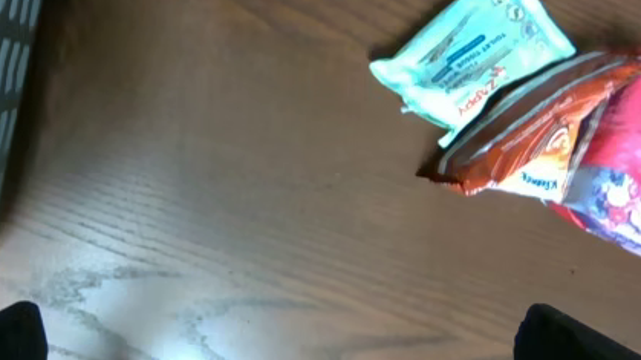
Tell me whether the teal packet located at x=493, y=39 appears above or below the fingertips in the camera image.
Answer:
above
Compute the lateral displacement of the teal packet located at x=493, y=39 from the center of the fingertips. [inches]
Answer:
right: 5.8
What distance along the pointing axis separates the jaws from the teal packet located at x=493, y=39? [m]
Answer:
0.269
